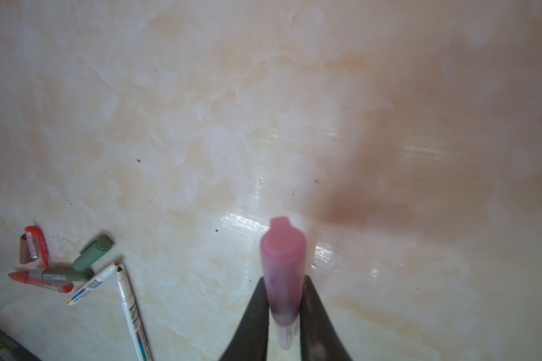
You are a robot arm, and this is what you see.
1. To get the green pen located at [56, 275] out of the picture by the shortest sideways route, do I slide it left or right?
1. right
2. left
2.
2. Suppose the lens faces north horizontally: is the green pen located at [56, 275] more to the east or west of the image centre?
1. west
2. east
1.
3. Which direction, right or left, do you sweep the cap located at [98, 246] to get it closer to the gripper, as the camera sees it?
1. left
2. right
2.
